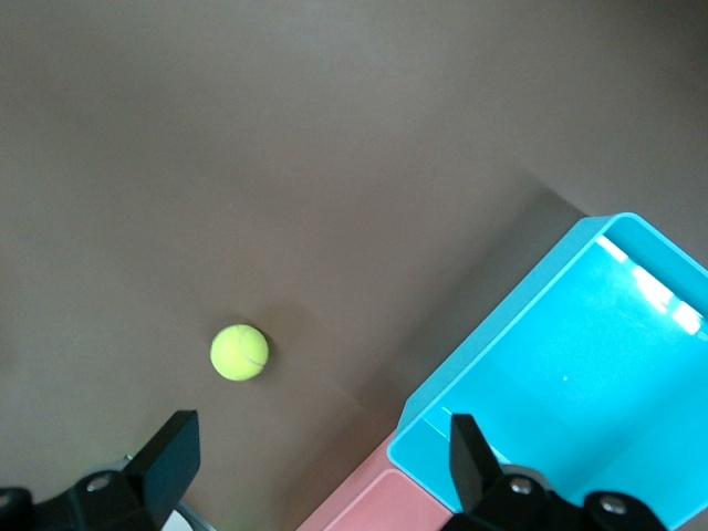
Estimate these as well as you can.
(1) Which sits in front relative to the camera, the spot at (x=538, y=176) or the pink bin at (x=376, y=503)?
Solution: The spot at (x=538, y=176) is in front.
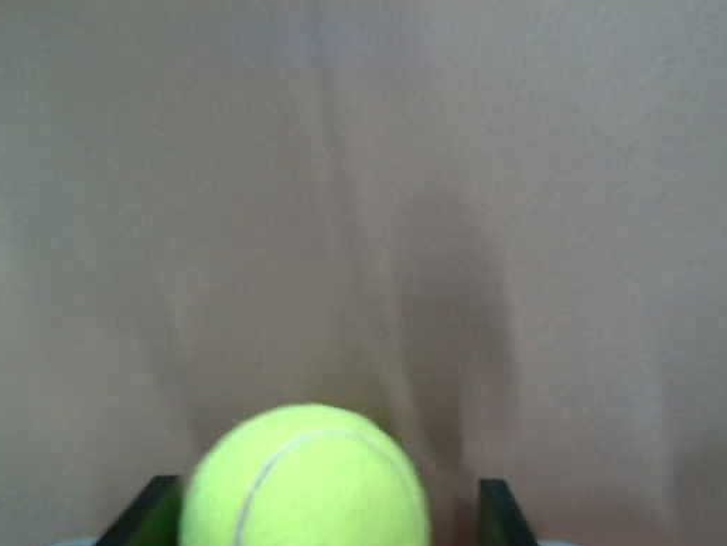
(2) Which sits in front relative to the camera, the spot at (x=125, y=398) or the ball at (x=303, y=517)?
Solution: The ball at (x=303, y=517) is in front.
